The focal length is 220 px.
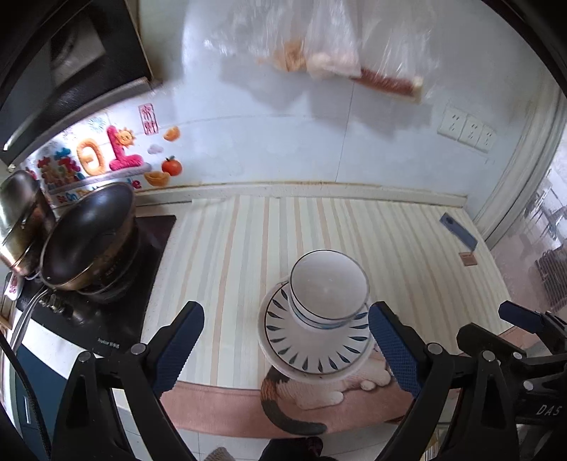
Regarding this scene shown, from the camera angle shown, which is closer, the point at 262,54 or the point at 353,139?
the point at 262,54

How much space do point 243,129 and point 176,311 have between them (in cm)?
41.3

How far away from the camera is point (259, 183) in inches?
22.09

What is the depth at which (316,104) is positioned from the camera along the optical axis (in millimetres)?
396

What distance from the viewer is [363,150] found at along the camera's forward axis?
0.488 metres

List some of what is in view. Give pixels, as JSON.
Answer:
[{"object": "wok", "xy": [88, 233]}]

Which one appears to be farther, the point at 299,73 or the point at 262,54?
the point at 299,73

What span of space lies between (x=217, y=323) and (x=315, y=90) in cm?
50.2

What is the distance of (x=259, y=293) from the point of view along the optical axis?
410mm

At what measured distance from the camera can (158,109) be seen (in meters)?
0.367

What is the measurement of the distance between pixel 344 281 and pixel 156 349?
0.282m

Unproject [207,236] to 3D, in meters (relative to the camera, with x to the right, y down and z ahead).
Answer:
(-0.184, -0.012, 0.496)

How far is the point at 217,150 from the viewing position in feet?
1.572

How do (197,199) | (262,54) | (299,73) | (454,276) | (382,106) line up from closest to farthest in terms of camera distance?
(262,54)
(299,73)
(382,106)
(454,276)
(197,199)

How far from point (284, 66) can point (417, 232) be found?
1.712ft

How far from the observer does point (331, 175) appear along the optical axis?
0.552 metres

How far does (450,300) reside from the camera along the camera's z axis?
1.288ft

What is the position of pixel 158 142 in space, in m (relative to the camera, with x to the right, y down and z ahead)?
(-0.312, -0.247, 0.434)
